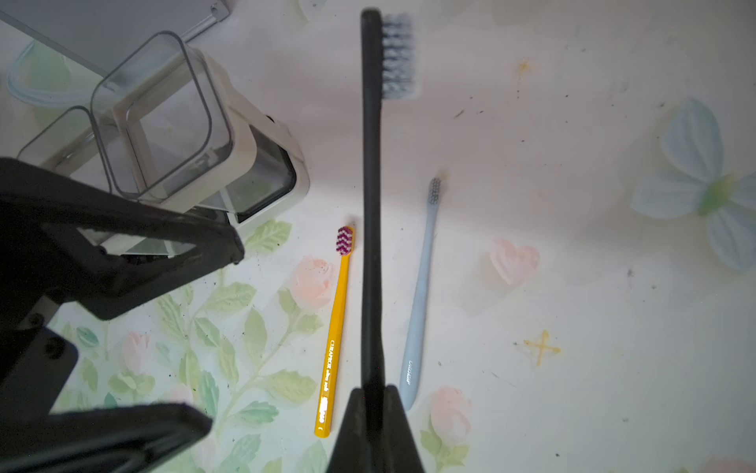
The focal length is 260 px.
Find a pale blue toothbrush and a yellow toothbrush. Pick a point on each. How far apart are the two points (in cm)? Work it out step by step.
Pale blue toothbrush: at (413, 349), depth ≈ 22.9 cm
Yellow toothbrush: at (345, 239), depth ≈ 23.0 cm
Gap across the image ≈ 10.6 cm
Depth gap = 23.0 - 22.9 = 0.1 cm
Distance = √(gap across the image² + depth gap²) = √(10.6² + 0.1²) = 10.6 cm
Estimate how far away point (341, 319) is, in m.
0.242
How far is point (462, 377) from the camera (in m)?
0.222
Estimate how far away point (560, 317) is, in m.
0.208
